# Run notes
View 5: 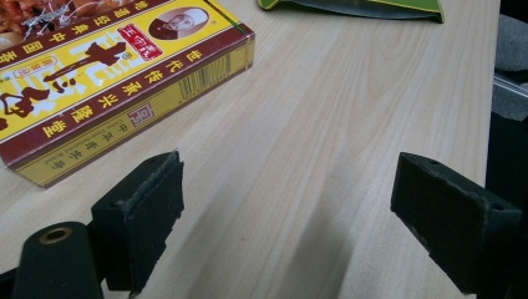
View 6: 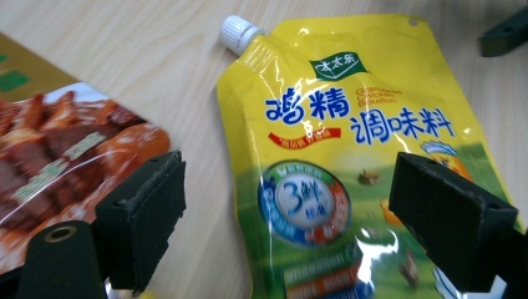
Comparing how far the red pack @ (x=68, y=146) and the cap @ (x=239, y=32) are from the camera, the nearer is the red pack.
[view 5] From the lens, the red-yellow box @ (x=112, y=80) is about 11.8 centimetres away.
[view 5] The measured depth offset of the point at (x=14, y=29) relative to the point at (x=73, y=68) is 2.8 centimetres.
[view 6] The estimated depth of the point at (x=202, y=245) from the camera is 12.6 centimetres.
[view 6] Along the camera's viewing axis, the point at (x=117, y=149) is 13.6 centimetres out.
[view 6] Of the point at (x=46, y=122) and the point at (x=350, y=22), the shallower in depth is the point at (x=46, y=122).
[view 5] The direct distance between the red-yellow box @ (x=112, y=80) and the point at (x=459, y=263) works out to 13.9 centimetres.
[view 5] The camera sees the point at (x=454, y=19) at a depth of 20.8 centimetres.
